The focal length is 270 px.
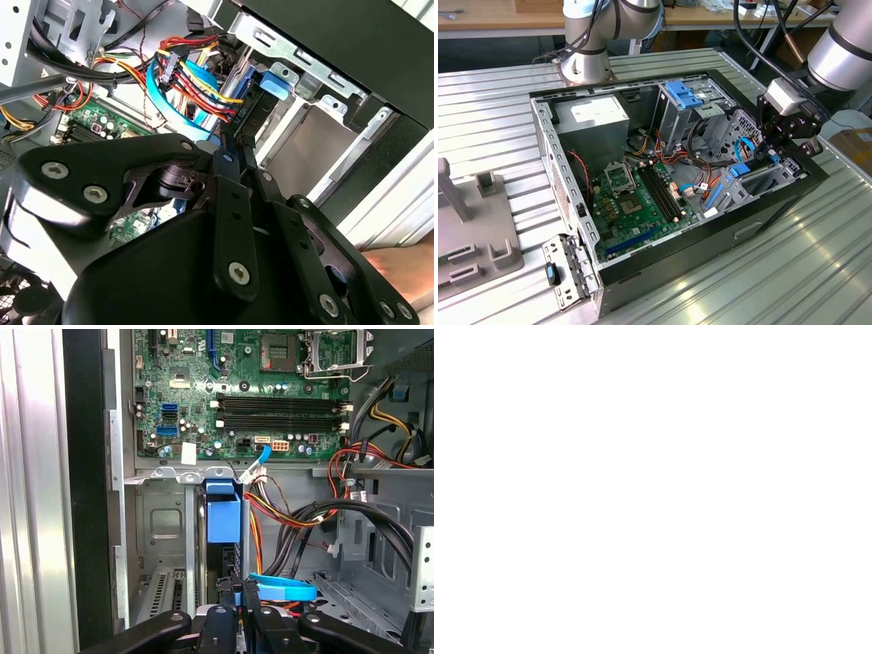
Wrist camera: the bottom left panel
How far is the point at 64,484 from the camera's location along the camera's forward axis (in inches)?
12.49

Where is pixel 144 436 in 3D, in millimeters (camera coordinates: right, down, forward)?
(-82, -66, 304)

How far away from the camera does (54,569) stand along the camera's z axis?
32.6 centimetres

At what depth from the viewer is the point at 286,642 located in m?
0.09

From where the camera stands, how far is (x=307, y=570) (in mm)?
354

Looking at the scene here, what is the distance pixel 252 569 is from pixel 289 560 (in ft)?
0.16

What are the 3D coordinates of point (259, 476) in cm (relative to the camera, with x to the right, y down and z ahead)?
(4.8, -2.0, 30.7)

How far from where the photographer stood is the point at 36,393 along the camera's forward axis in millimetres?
305

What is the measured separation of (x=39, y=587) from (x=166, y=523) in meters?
0.18

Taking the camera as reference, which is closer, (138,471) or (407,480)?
(407,480)

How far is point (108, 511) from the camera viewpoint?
15.1cm

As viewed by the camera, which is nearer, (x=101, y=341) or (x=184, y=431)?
(x=101, y=341)

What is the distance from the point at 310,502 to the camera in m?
0.34

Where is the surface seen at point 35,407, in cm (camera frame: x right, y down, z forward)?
(-20.9, -10.1, 30.6)

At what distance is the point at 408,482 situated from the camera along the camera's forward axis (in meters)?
0.24

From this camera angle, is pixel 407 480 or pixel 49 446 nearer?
pixel 407 480

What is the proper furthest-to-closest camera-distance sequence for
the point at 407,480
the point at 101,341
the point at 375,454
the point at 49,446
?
the point at 49,446 → the point at 375,454 → the point at 407,480 → the point at 101,341

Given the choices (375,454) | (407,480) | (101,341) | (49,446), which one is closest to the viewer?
(101,341)

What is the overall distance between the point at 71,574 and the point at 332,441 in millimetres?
362

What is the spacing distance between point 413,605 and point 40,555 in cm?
37.9

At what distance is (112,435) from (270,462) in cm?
22.0

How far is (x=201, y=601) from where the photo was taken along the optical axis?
0.605 feet

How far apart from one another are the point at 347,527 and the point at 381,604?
84 millimetres
